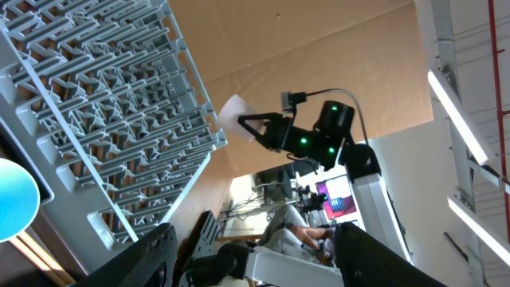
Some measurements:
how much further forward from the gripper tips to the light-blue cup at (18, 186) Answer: 14 cm.
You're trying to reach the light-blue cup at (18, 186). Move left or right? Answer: Left.
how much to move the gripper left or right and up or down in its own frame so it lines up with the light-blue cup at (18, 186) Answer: 23 cm left; 8 cm down.
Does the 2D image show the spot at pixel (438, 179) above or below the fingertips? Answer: Above.
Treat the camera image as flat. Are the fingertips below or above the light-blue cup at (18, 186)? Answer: Below.
